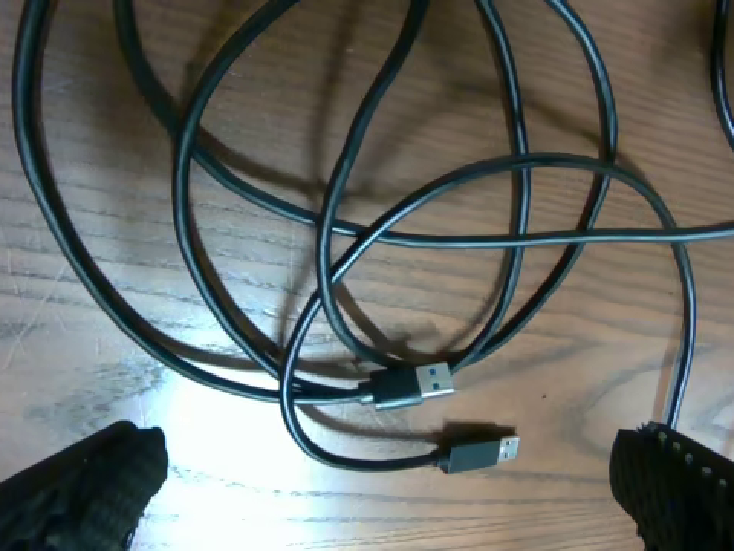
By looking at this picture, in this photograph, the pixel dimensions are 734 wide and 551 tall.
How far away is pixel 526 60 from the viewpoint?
17.3 centimetres

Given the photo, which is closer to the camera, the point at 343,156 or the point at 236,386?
the point at 343,156

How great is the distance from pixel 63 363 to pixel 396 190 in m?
0.123

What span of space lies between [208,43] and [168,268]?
69 mm

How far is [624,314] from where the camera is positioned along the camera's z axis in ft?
0.739

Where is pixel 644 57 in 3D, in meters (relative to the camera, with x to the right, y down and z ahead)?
(0.107, -0.084, 0.186)

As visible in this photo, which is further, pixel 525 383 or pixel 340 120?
pixel 525 383

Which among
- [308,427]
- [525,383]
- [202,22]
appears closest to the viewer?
[202,22]

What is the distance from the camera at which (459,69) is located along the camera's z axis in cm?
16.8

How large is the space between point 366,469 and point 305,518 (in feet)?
0.115

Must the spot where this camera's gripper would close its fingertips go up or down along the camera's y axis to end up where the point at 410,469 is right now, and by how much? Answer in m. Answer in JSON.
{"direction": "down", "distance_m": 0.051}

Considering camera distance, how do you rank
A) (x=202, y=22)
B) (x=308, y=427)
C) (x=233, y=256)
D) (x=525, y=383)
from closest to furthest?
1. (x=202, y=22)
2. (x=233, y=256)
3. (x=308, y=427)
4. (x=525, y=383)

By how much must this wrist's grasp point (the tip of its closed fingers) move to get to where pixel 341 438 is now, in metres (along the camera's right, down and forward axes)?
(-0.014, 0.032, 0.108)

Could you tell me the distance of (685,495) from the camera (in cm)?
7.7

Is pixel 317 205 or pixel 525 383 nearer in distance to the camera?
pixel 317 205

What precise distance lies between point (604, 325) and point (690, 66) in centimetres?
11.4

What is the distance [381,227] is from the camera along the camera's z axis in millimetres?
170

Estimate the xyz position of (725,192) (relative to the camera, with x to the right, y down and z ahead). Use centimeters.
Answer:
(16.5, -3.8, 21.9)

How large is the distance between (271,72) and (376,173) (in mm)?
46

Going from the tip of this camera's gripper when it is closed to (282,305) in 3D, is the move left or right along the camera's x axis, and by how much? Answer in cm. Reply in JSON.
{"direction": "left", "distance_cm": 3.3}

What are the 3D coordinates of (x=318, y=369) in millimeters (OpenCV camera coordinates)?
(-18, 36, 189)

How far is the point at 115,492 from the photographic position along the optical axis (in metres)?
0.087

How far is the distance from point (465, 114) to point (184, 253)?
0.106 metres

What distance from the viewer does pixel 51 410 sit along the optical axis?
0.547 feet

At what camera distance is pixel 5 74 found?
0.135 m

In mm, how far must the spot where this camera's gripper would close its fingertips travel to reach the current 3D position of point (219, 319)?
93

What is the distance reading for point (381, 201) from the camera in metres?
0.175
